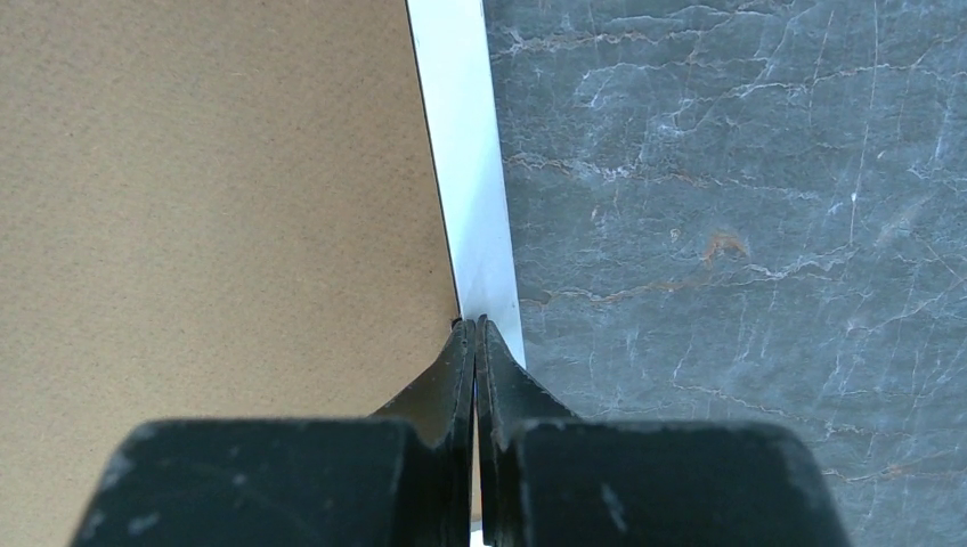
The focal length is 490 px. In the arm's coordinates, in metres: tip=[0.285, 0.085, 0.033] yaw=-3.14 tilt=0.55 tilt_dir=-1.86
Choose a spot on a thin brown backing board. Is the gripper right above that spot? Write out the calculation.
Thin brown backing board: at (226, 282)
Spot straight below the gripper: (469, 313)
Error right in the picture ≈ -0.072 m
Error up in the picture ≈ 0.015 m
Picture right, in the arm's axes = (cos(yaw), sin(yaw)) = (cos(-3.14), sin(-3.14)) = (-1.000, -0.002)
Picture up, in the arm's axes = (-sin(yaw), cos(yaw)) = (0.002, -1.000)
Move = error right × picture right + error up × picture up = -0.072 × (-1.000, -0.002) + 0.015 × (0.002, -1.000) = (0.072, -0.015) m
New position = tip + move = (0.285, 0.085) + (0.072, -0.015) = (0.357, 0.070) m
Distance to move = √(0.072² + (-0.015)²) = 0.074 m
Lined up (within 0.02 m)? 0.074 ≥ 0.02, so no
